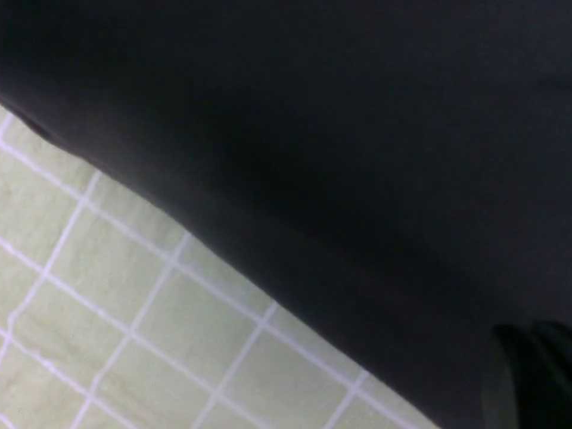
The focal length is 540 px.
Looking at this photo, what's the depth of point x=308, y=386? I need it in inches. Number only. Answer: 9.1
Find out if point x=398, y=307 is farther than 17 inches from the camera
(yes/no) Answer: no
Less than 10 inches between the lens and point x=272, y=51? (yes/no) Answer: yes
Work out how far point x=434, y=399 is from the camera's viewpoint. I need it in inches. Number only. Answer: 8.2
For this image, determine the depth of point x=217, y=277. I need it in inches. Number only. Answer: 9.2
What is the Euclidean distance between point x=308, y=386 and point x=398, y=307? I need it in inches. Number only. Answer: 2.2
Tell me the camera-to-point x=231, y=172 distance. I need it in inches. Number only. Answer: 8.3
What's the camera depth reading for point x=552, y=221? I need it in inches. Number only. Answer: 7.4
